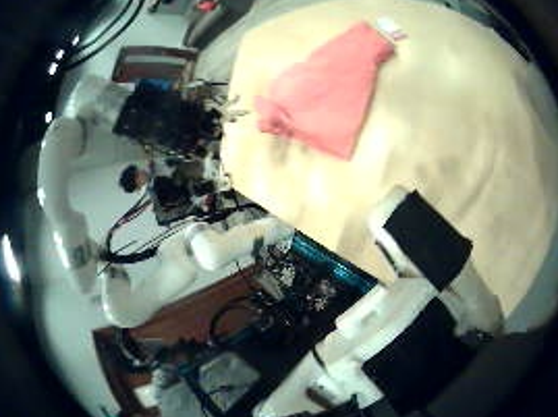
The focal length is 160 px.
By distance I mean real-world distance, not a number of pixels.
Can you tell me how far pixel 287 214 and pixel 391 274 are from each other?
34.4 centimetres

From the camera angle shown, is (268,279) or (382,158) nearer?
(382,158)

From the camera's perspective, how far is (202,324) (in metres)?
1.178

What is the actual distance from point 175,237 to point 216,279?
1.433 m

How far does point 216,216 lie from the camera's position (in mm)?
574

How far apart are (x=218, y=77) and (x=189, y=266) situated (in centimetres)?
299.3

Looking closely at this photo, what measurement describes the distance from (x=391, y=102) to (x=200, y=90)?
299.3cm

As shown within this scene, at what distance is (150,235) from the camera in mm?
1421

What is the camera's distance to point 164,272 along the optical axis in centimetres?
32.3

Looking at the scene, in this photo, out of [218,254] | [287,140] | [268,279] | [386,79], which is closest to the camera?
[386,79]

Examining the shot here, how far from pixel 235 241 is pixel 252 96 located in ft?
1.717

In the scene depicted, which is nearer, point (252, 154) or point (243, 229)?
point (243, 229)

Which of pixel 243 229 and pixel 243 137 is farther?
pixel 243 137

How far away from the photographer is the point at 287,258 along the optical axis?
0.617m

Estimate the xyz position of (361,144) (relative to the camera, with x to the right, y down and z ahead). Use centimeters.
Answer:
(18.1, -14.3, 30.1)

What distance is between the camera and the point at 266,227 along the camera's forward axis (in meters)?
0.511

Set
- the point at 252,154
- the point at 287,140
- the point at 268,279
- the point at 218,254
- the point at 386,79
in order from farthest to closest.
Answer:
1. the point at 268,279
2. the point at 252,154
3. the point at 287,140
4. the point at 218,254
5. the point at 386,79

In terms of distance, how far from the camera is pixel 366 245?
339 millimetres

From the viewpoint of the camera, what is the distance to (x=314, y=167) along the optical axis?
1.315ft

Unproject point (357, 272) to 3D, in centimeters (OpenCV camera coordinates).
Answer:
(23.7, 19.7, 42.0)

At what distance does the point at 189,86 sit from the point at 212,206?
3.815 feet

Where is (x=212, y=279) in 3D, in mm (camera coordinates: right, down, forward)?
(-738, 774, 1570)

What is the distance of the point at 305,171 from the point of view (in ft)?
1.384
